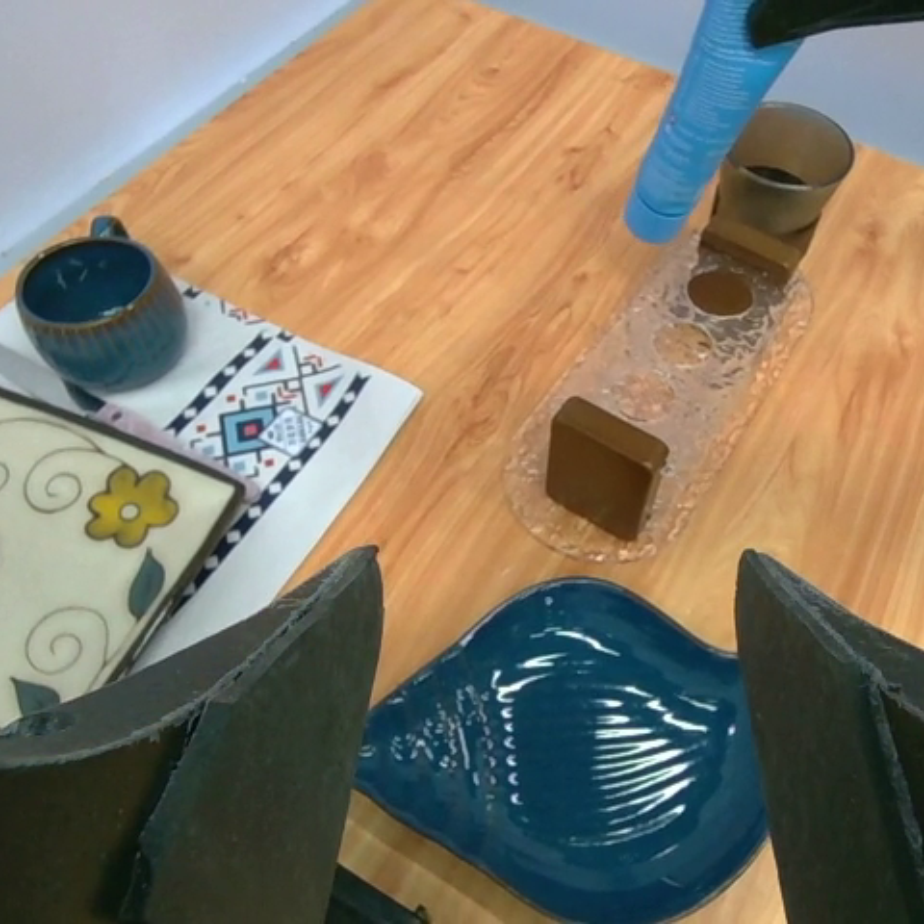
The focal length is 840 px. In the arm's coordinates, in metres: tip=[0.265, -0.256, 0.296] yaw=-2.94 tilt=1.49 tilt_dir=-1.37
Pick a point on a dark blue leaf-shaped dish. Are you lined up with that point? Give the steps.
Dark blue leaf-shaped dish: pixel (559, 751)
Going straight down, the gripper lands at: (550, 846)
Error right in the image ≈ 0.003 m
Error up in the image ≈ 0.041 m
Image right, in the arm's axes = (cos(yaw), sin(yaw)) = (cos(-2.94), sin(-2.94)) = (-0.980, -0.200)
Image up, in the arm's axes = (-sin(yaw), cos(yaw)) = (0.200, -0.980)
Move = error right × image right + error up × image up = 0.003 × (-0.980, -0.200) + 0.041 × (0.200, -0.980) = (0.005, -0.041) m
New position = tip + move = (0.265, -0.256) + (0.005, -0.041) = (0.270, -0.297) m
Distance to move = √(0.005² + (-0.041)²) = 0.041 m
Lined up (within 0.02 m)? 0.041 ≥ 0.02, so no
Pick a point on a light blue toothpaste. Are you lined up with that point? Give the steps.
Light blue toothpaste: pixel (728, 72)
Going straight down, the gripper lands at: (550, 846)
Error right in the image ≈ 0.059 m
Error up in the image ≈ 0.218 m
Image right, in the arm's axes = (cos(yaw), sin(yaw)) = (cos(-2.94), sin(-2.94)) = (-0.980, -0.200)
Image up, in the arm's axes = (-sin(yaw), cos(yaw)) = (0.200, -0.980)
Move = error right × image right + error up × image up = 0.059 × (-0.980, -0.200) + 0.218 × (0.200, -0.980) = (-0.014, -0.225) m
New position = tip + move = (0.265, -0.256) + (-0.014, -0.225) = (0.251, -0.481) m
Distance to move = √((-0.014)² + (-0.225)²) = 0.225 m
Lined up (within 0.02 m)? 0.225 ≥ 0.02, so no
